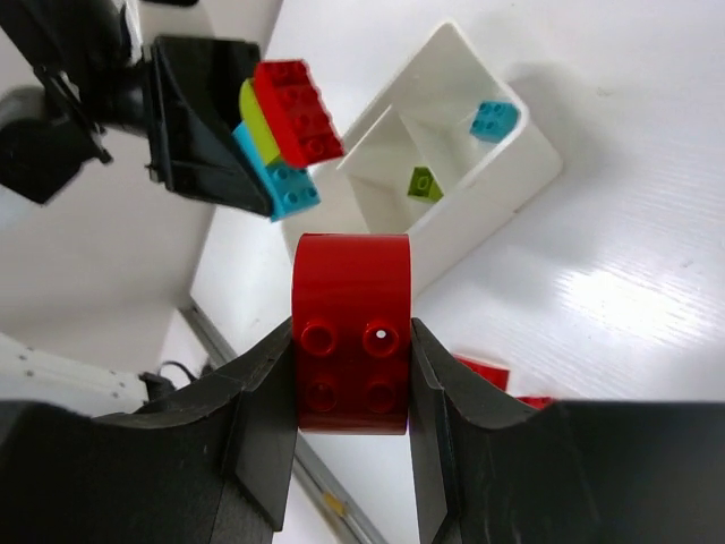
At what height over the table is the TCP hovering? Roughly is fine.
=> 248 mm
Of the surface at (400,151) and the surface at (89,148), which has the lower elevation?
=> the surface at (400,151)
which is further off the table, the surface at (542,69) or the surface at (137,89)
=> the surface at (137,89)
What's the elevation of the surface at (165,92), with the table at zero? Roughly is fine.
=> 268 mm
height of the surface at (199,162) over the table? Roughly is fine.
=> 239 mm
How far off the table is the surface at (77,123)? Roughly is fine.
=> 298 mm
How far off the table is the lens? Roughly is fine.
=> 349 mm
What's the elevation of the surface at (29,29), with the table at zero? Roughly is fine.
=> 335 mm
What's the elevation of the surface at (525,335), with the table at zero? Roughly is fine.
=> 0 mm
